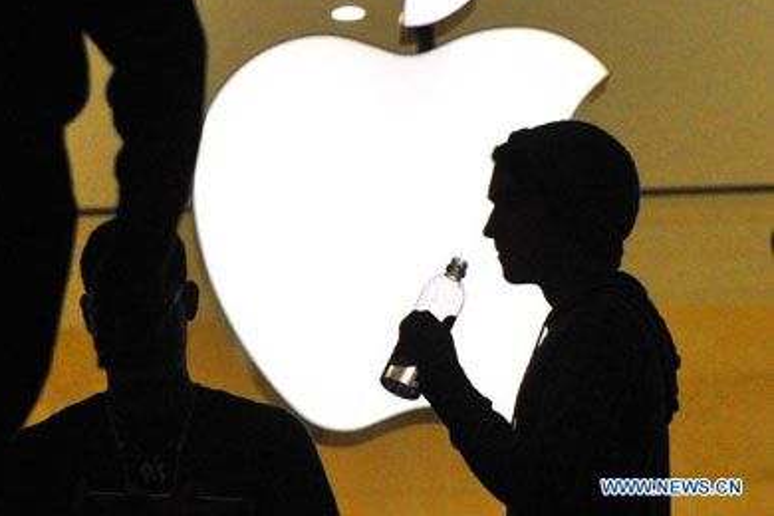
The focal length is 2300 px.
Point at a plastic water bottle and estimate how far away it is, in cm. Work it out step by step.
Location: (435, 304)
Endpoints: (391, 391), (461, 258)
Apparent span = sqrt((461 - 391)^2 + (391 - 258)^2) = 150 px
Actual span ≈ 20.5 cm
Depth = focal length * actual span / apparent span = 2300 * 20.5 / 150 = 314.3 cm
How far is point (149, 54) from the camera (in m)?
1.768
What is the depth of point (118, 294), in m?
1.799
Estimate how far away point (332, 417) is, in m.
4.268
